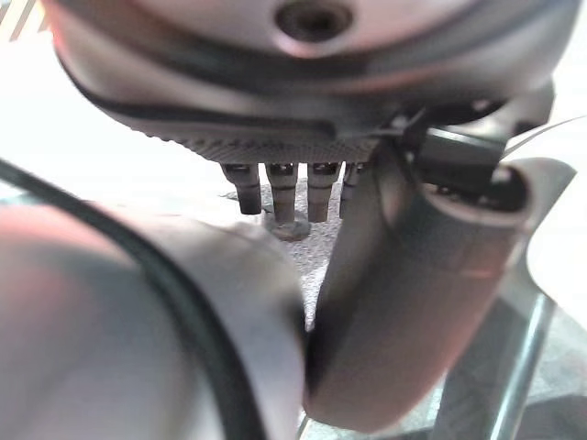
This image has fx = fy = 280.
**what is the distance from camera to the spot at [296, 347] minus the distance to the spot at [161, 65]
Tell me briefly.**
About 3.8 cm further away.

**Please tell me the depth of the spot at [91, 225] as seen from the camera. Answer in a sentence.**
That's 6.9 cm.

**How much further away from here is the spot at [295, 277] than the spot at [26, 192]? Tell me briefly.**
Just about 3.7 cm.

